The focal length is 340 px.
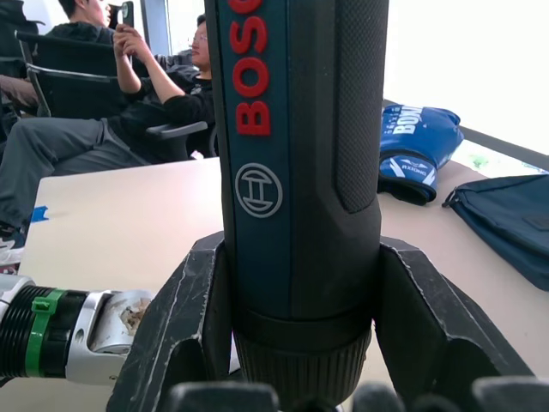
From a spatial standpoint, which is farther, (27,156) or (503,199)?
(27,156)

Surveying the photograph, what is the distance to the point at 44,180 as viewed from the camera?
1.798ft

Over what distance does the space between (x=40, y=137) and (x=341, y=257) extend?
1.314m

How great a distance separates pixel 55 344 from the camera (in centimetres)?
19.6

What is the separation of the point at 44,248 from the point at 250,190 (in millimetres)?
431

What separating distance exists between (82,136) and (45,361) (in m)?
1.218

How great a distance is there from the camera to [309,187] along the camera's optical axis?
65mm

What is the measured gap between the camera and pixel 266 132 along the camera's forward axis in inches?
2.52

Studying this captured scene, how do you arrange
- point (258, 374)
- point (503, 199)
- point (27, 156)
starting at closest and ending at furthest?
1. point (258, 374)
2. point (503, 199)
3. point (27, 156)

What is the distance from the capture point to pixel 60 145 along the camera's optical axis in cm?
114.9

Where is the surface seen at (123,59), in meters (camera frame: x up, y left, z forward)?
(0.555, 0.579, 1.271)

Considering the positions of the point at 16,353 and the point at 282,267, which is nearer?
the point at 282,267

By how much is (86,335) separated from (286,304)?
18.1cm

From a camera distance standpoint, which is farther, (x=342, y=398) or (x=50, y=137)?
(x=50, y=137)

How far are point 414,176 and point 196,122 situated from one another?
0.918 m

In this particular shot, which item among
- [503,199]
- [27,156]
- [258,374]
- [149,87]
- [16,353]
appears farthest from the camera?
[149,87]

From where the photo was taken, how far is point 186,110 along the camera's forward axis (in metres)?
1.229

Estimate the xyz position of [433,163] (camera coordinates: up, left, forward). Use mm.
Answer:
(74, -281, 594)

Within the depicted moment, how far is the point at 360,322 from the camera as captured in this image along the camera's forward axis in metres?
0.081

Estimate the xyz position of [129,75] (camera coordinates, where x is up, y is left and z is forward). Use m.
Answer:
(0.512, 0.577, 1.322)

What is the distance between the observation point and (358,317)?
0.264ft

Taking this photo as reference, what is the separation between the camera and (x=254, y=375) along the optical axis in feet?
0.293
